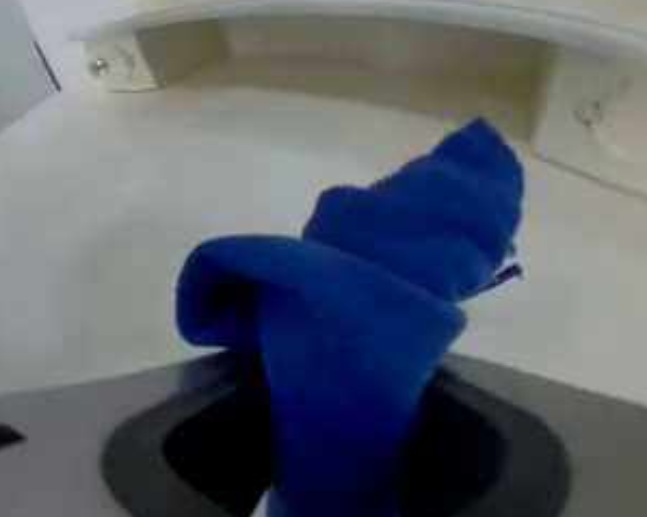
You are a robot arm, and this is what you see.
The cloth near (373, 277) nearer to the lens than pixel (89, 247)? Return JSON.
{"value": true}
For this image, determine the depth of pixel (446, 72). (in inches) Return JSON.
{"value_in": 9.6}
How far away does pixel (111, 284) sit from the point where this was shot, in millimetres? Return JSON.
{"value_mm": 174}
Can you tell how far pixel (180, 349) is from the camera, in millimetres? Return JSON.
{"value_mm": 147}
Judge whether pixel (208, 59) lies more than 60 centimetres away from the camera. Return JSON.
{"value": false}
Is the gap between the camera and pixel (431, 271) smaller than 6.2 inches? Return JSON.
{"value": true}
